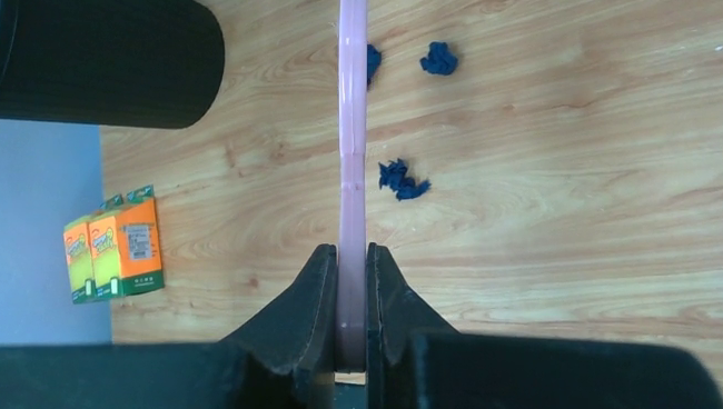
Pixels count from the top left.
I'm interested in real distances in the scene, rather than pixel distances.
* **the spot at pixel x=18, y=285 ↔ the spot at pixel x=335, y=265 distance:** 814 mm
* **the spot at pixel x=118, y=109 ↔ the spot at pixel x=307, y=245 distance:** 277 mm
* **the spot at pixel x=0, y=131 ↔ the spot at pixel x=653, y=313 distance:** 899 mm
